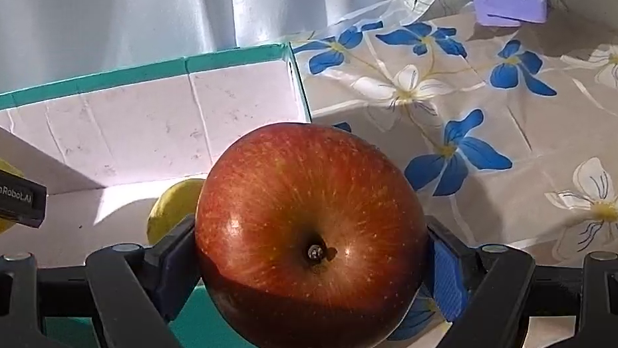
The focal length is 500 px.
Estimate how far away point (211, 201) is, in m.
0.114
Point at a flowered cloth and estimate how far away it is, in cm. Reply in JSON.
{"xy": [547, 140], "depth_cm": 39.5}
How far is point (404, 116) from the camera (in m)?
0.449
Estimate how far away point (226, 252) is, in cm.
10.7
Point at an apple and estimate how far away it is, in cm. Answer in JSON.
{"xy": [310, 229], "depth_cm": 11.0}
